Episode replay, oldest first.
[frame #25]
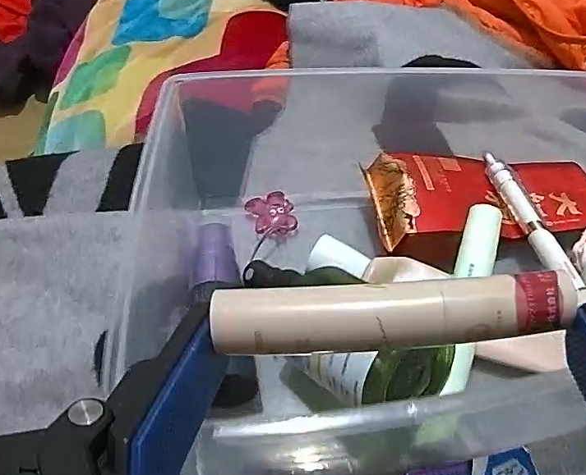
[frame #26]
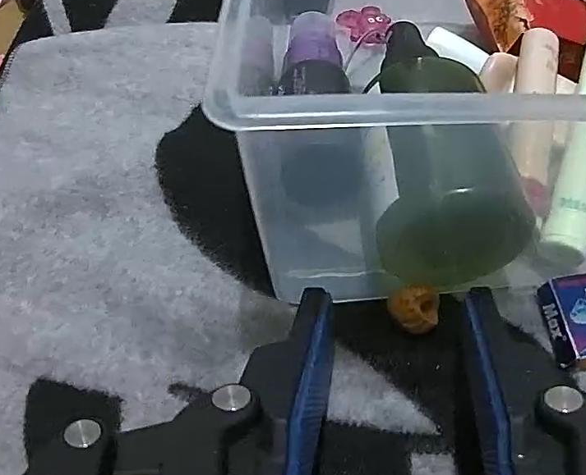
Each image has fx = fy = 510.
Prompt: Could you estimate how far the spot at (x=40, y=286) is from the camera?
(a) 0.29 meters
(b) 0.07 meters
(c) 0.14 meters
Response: (c) 0.14 meters

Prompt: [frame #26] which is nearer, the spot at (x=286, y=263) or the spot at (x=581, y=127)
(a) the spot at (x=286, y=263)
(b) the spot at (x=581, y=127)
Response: (b) the spot at (x=581, y=127)

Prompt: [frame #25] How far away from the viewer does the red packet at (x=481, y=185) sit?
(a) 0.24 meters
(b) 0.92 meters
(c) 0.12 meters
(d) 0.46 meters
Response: (a) 0.24 meters

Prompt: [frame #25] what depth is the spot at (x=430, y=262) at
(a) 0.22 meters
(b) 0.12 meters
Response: (a) 0.22 meters

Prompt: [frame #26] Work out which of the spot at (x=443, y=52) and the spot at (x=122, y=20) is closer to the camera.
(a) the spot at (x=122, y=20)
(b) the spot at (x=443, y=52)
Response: (b) the spot at (x=443, y=52)

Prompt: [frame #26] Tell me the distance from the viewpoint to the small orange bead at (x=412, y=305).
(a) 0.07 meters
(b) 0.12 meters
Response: (b) 0.12 meters

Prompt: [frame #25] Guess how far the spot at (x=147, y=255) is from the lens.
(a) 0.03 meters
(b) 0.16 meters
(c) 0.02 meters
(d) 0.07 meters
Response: (b) 0.16 meters

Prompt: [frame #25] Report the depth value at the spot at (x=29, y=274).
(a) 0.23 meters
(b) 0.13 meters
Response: (a) 0.23 meters

